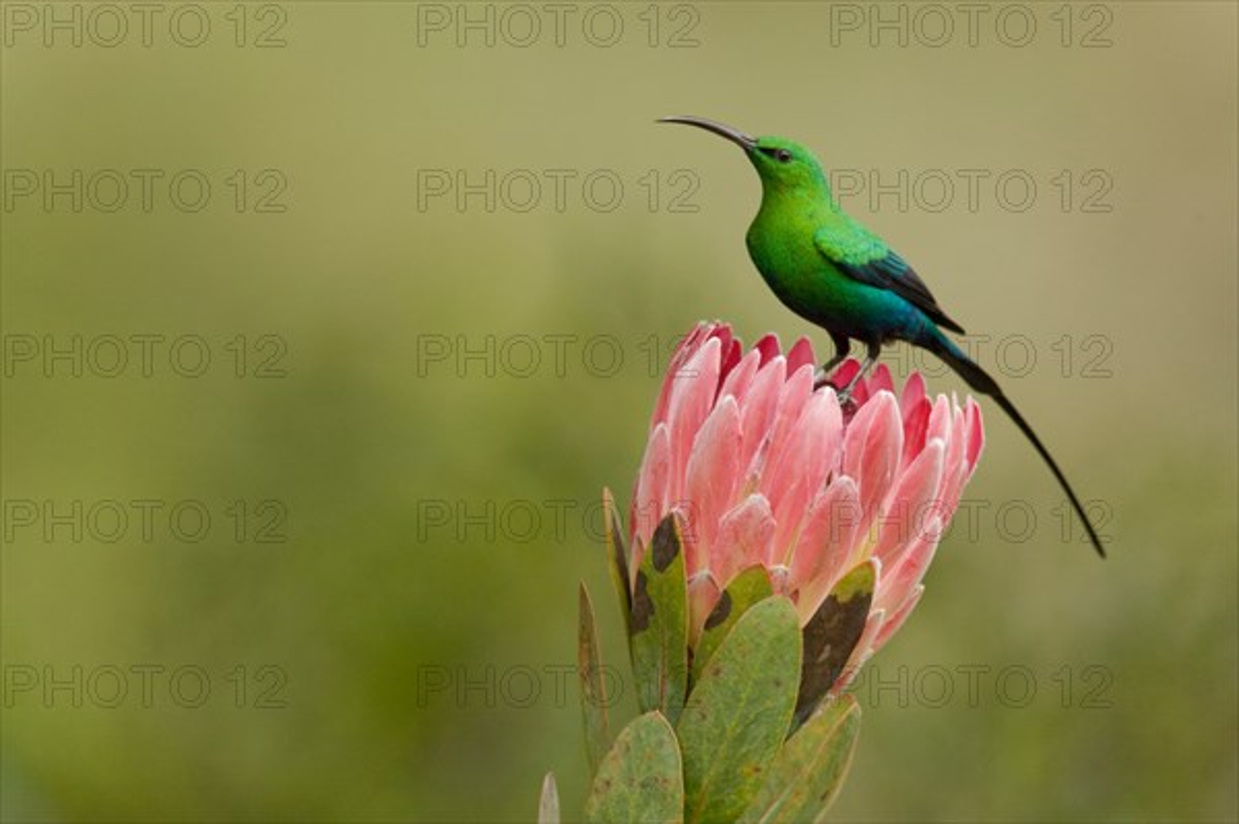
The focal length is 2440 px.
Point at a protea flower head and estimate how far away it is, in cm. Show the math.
Position in the image: (802, 478)
Edge pixels: (649, 440), (950, 515)
Apparent size = √((950 − 649)² + (515 − 440)²) = 310 px
Physical size ≈ 10.4 cm
Depth = focal length × physical size ÷ apparent size = 2440 × 10.4 ÷ 310 = 81.9 cm
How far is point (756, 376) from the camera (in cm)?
81.9
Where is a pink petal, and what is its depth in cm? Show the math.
Position in the image: (711, 478)
Edge pixels: (690, 575), (727, 397)
Apparent size = √((727 − 690)² + (575 − 397)²) = 182 px
Physical size ≈ 6.0 cm
Depth = focal length × physical size ÷ apparent size = 2440 × 6.0 ÷ 182 = 80.4 cm
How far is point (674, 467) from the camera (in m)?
0.83
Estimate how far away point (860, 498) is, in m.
0.81
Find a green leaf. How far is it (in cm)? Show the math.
Position in the image: (661, 624)
Edge pixels: (665, 517), (668, 719)
Apparent size = √((668 − 665)² + (719 − 517)²) = 202 px
Physical size ≈ 6.8 cm
Depth = focal length × physical size ÷ apparent size = 2440 × 6.8 ÷ 202 = 82.1 cm
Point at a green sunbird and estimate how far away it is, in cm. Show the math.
Position in the image: (851, 277)
Edge pixels: (686, 116), (1103, 554)
Apparent size = √((1103 − 686)² + (554 − 116)²) = 605 px
Physical size ≈ 24.4 cm
Depth = focal length × physical size ÷ apparent size = 2440 × 24.4 ÷ 605 = 98.4 cm
